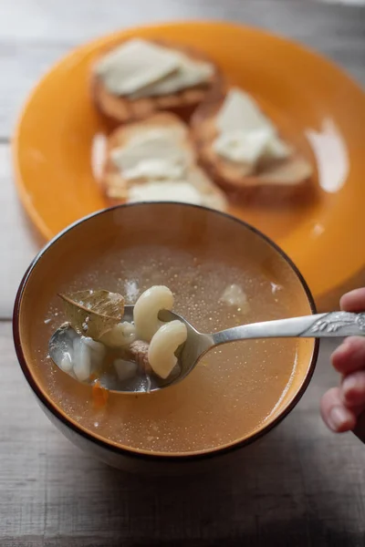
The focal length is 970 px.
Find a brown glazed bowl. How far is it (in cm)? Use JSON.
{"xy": [137, 232], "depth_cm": 47.8}
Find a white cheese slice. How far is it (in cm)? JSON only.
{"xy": [135, 66], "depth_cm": 65.7}
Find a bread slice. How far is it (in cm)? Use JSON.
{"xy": [154, 103], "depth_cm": 66.4}
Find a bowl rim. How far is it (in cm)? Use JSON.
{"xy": [133, 450], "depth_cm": 39.4}
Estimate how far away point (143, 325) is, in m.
0.435
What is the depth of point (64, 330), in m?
0.439
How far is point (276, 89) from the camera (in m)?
0.677
